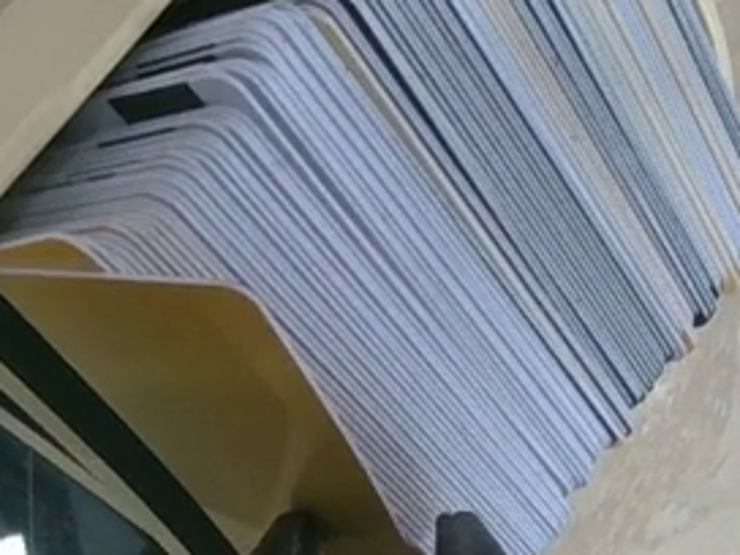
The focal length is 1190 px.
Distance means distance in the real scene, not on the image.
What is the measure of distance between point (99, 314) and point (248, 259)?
0.03 m

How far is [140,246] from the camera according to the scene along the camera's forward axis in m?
0.12

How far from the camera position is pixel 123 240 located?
11.7 centimetres

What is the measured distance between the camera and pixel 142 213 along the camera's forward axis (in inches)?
4.64

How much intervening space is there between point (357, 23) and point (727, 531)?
21.8 centimetres

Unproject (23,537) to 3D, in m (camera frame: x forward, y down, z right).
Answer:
(0.170, 0.038, -0.051)

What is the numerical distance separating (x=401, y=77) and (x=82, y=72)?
0.03 m

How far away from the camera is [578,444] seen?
0.17 m

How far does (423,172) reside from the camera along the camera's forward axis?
5.44 inches

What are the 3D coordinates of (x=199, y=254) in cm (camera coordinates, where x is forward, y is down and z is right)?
(12.2, -0.2, -1.7)

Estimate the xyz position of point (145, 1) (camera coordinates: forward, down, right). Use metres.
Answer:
(0.128, -0.029, -0.024)

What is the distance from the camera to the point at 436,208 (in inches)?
5.54

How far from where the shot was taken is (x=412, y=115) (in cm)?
13.6

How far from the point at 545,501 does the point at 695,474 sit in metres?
0.14

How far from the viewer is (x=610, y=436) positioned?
17.0 centimetres

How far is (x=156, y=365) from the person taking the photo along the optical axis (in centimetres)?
14.5
